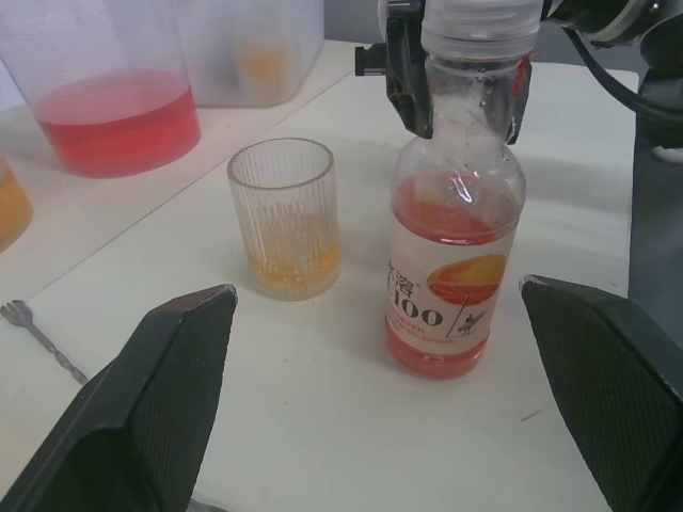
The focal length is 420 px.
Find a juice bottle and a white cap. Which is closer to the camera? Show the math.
Juice bottle: pixel (459, 181), depth ≈ 17.8 cm
White cap: pixel (461, 29), depth ≈ 14.1 cm
Compare the depths: 14.1 < 17.8
Closer: white cap
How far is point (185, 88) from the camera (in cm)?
46.3
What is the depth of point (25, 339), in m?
0.288
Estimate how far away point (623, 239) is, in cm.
33.1
